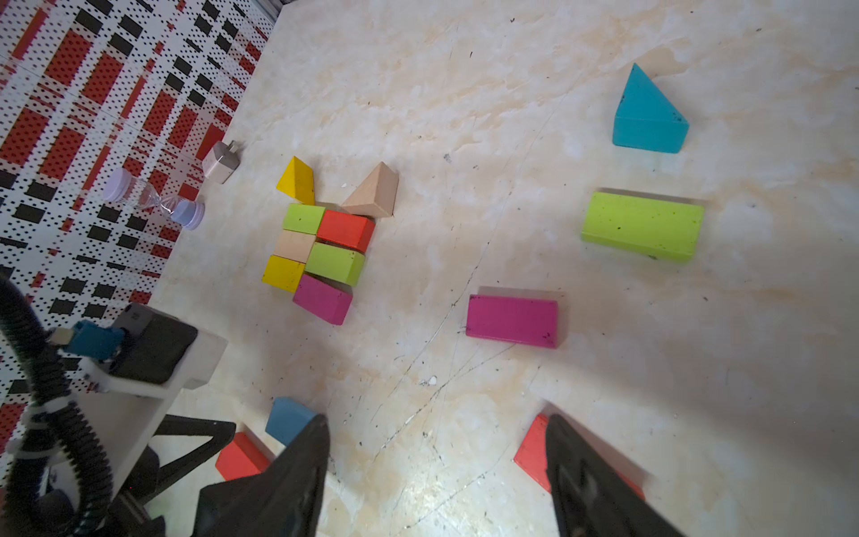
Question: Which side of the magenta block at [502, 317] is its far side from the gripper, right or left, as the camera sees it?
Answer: right

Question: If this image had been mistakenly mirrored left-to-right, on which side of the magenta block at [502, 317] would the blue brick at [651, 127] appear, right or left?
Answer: left

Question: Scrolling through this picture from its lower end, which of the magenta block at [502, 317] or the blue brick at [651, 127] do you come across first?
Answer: the magenta block

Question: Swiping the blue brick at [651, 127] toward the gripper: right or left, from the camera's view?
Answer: left

